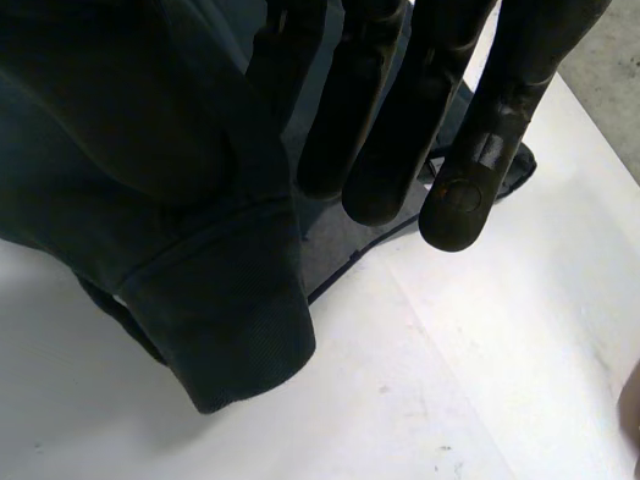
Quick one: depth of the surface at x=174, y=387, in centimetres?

~17.7 cm

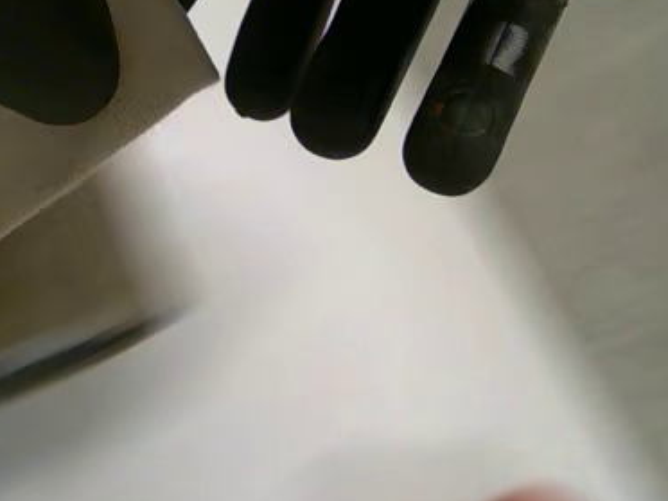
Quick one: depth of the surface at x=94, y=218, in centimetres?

~32.0 cm

